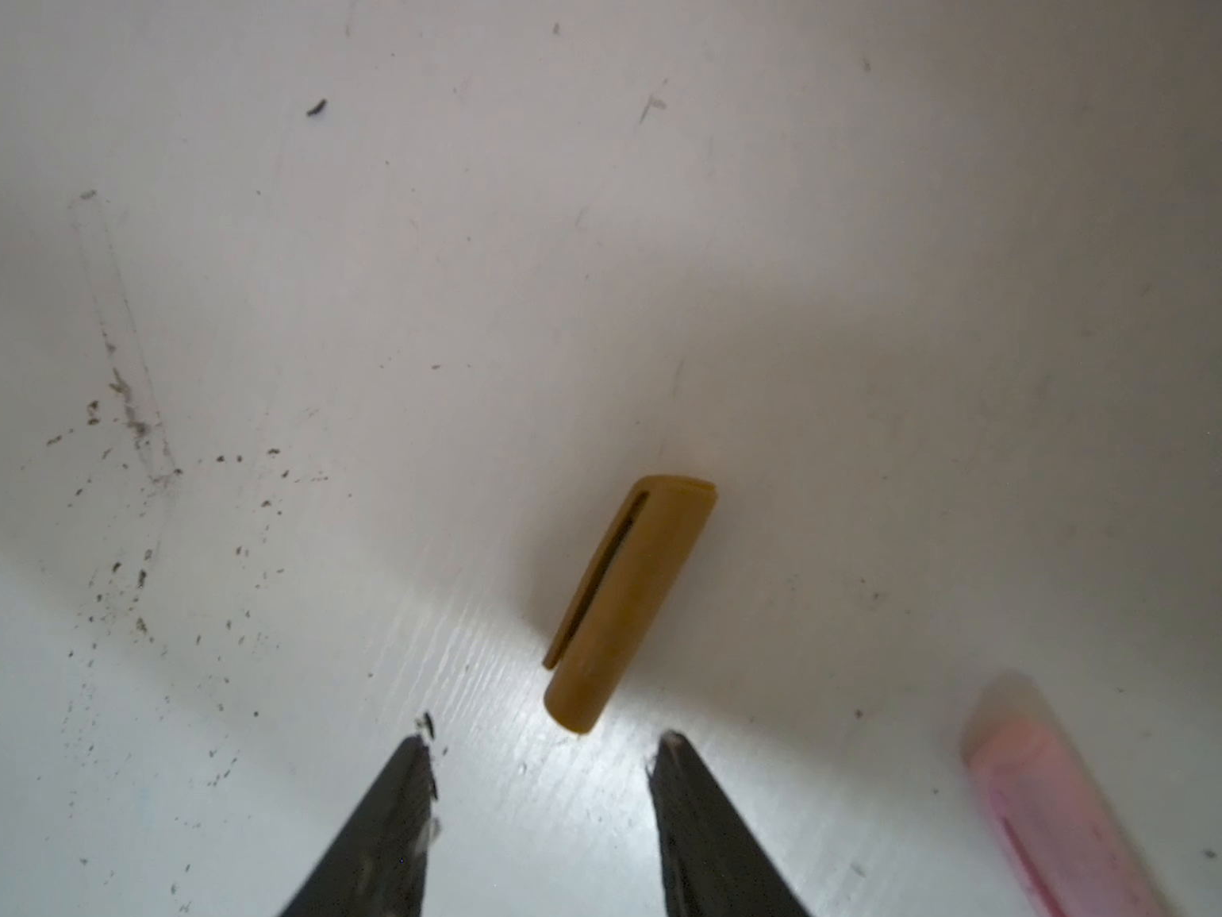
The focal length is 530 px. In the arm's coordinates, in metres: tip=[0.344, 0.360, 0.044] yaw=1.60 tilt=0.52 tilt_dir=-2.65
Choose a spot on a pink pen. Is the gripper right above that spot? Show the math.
Pink pen: at (1081, 878)
Going straight down, the gripper lands at: (563, 708)
Gap right in the picture ~ 0.094 m
Gap up in the picture ~ -0.020 m
Picture right, in the arm's axes = (cos(yaw), sin(yaw)) = (cos(1.60), sin(1.60)) = (-0.029, 1.000)
Picture up, in the arm's axes = (-sin(yaw), cos(yaw)) = (-1.000, -0.029)
Move = gap right * picture right + gap up * picture up = 0.094 * (-0.029, 1.000) + (-0.020) * (-1.000, -0.029) = (0.017, 0.095) m
New position = tip + move = (0.344, 0.360) + (0.017, 0.095) = (0.361, 0.455) m
Length of the move = sqrt(0.017**2 + 0.095**2) = 0.097 m
Lined up (within 0.02 m)? 0.097 >= 0.02, so no
